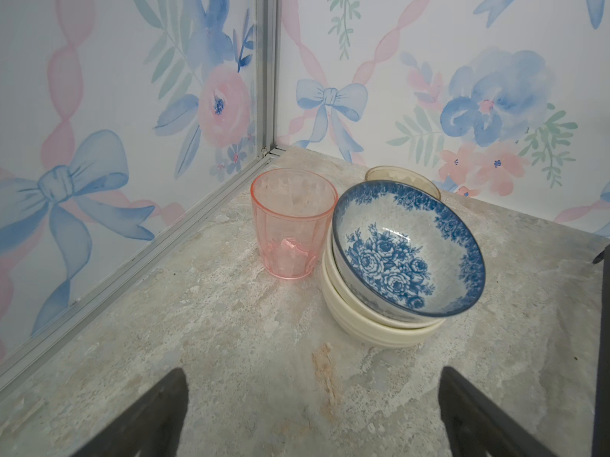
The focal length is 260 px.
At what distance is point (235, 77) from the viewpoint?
444 mm

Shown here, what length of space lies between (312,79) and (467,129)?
0.30m

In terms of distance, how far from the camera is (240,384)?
0.20 metres

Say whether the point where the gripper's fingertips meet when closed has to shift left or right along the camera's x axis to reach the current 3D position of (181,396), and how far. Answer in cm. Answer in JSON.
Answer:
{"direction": "left", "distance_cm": 4.5}

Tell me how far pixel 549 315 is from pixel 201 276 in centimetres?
39.5

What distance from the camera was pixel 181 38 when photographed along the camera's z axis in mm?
324

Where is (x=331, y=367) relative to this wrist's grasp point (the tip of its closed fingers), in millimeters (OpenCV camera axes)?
(21, 59, 124)

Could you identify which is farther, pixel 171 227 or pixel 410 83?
pixel 410 83

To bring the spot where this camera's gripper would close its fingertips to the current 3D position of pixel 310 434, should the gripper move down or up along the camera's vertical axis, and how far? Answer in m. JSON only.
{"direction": "down", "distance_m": 0.086}

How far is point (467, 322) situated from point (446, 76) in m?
0.37

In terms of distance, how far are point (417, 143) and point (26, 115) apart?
52.0 cm

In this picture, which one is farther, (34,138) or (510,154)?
(510,154)

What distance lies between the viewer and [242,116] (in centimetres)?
49.8

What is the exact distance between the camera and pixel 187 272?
0.28 m

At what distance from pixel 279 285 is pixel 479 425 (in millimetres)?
221

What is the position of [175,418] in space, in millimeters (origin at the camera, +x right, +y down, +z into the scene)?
(-43, 59, 85)

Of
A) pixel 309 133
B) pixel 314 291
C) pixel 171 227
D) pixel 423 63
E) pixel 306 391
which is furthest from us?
pixel 309 133

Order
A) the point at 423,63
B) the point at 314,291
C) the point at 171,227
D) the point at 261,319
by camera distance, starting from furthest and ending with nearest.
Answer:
1. the point at 423,63
2. the point at 171,227
3. the point at 314,291
4. the point at 261,319

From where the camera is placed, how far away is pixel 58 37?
21.5cm

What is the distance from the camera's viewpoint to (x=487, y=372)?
22.7 centimetres

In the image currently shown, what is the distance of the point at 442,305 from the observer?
0.584ft

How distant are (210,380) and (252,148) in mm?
457

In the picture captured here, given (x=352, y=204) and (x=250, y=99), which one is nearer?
(x=352, y=204)

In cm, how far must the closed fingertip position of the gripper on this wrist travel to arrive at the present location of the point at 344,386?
13.6

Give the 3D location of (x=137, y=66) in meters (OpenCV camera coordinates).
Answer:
(-0.177, -0.161, 0.282)

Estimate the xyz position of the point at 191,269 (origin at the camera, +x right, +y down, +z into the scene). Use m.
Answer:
(-0.122, 0.041, 0.279)

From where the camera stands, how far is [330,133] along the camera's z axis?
0.54m
